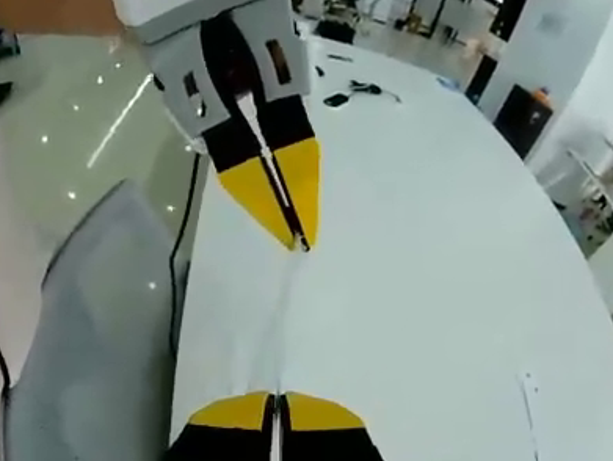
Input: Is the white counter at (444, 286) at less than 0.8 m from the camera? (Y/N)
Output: Y
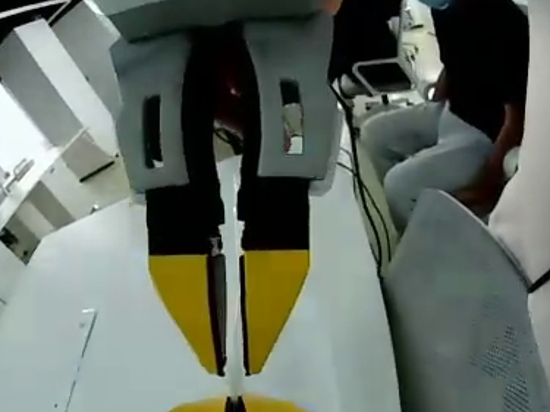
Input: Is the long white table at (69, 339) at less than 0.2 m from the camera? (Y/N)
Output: N
